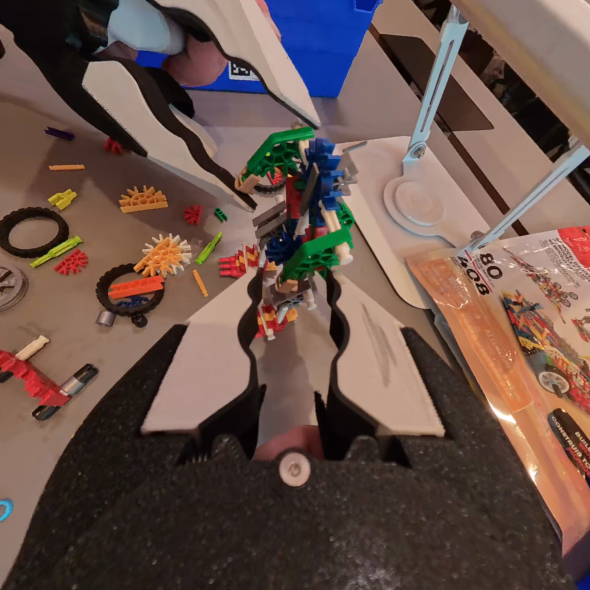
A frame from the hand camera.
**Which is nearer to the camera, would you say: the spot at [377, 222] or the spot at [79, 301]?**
spot at [79, 301]

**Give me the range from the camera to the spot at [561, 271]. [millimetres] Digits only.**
313

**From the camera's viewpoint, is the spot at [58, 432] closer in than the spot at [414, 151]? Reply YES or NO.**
YES

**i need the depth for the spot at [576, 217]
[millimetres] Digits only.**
374

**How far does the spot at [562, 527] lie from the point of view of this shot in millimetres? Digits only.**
177

